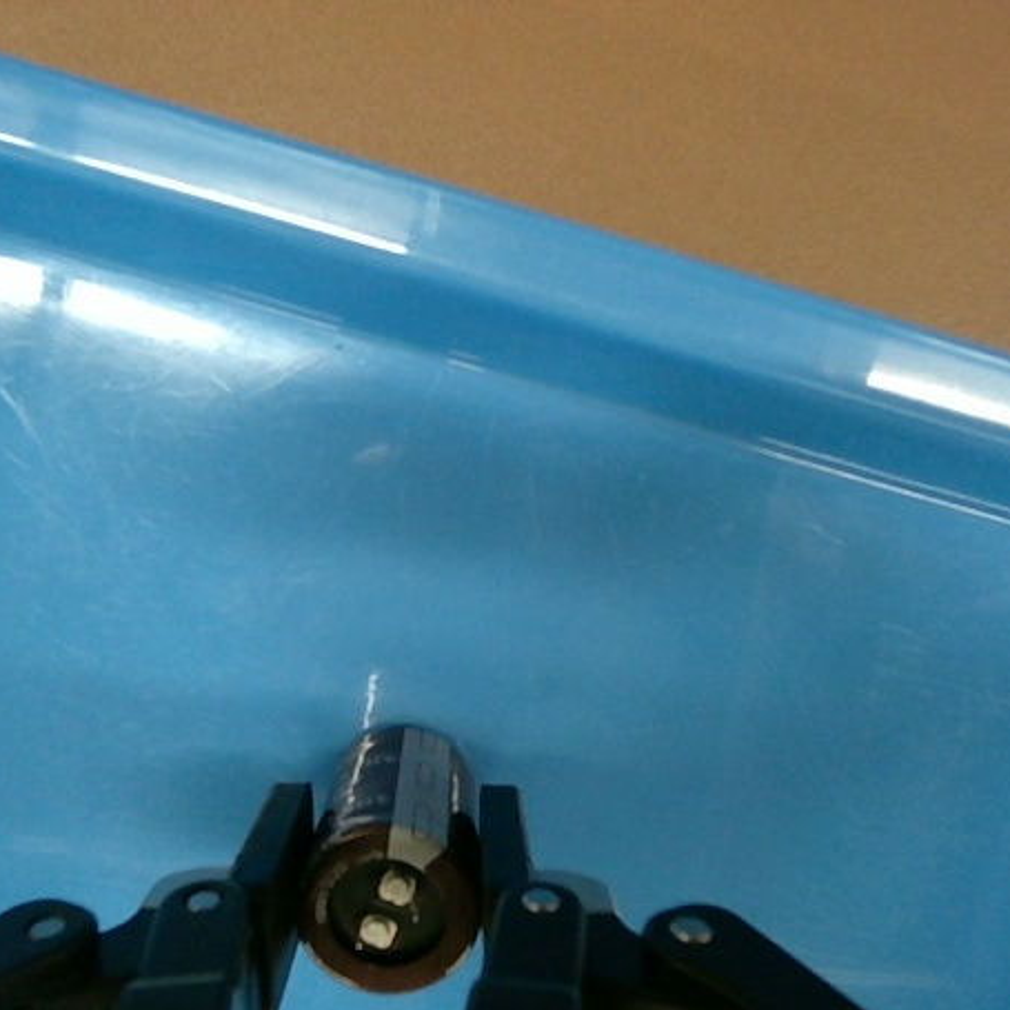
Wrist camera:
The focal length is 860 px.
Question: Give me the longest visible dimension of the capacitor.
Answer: Approx. 4.9 centimetres

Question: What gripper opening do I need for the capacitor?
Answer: Approx. 2.7 centimetres

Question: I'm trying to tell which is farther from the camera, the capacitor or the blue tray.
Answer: The blue tray

